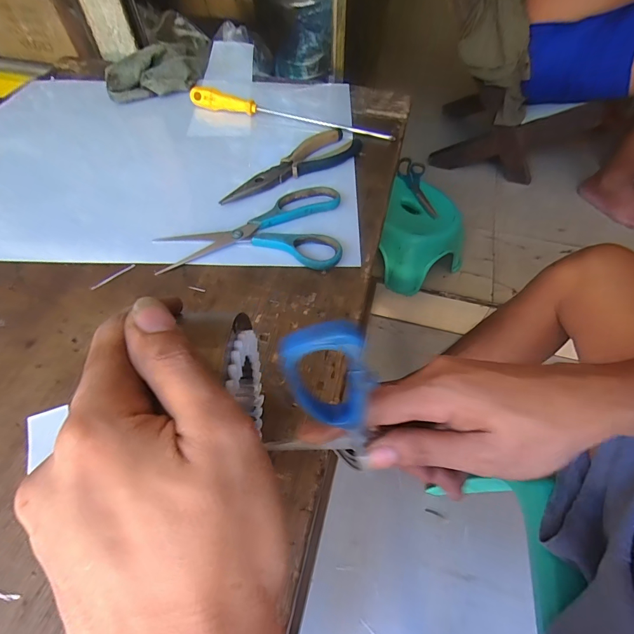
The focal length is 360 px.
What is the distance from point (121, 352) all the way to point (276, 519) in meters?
0.082

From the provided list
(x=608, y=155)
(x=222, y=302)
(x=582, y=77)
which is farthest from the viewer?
(x=608, y=155)

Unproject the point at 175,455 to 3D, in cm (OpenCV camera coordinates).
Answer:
(-4.4, 4.3, 11.1)

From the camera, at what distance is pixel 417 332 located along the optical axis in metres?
1.086

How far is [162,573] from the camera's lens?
9.8 centimetres

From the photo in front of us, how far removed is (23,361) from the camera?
29.0cm

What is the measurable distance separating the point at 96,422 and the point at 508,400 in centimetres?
19.2

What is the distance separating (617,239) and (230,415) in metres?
1.350

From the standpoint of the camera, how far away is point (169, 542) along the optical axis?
0.100 metres

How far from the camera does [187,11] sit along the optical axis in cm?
140.2

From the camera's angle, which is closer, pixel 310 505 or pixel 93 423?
pixel 93 423

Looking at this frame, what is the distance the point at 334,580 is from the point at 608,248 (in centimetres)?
76.8

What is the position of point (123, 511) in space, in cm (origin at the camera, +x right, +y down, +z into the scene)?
(-5.6, 5.7, 10.4)

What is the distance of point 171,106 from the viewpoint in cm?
56.7

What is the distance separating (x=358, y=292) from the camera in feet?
1.081

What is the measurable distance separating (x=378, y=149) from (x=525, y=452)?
0.410 meters

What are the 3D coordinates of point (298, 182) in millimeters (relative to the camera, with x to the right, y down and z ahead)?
(-22, -162, 429)

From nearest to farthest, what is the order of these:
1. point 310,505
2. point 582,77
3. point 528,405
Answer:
point 528,405 → point 310,505 → point 582,77

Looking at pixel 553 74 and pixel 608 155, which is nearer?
pixel 553 74

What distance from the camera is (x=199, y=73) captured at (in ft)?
1.943

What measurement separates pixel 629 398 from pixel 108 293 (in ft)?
1.312

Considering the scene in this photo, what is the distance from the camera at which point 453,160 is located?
1.255 m

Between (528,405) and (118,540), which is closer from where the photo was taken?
(118,540)
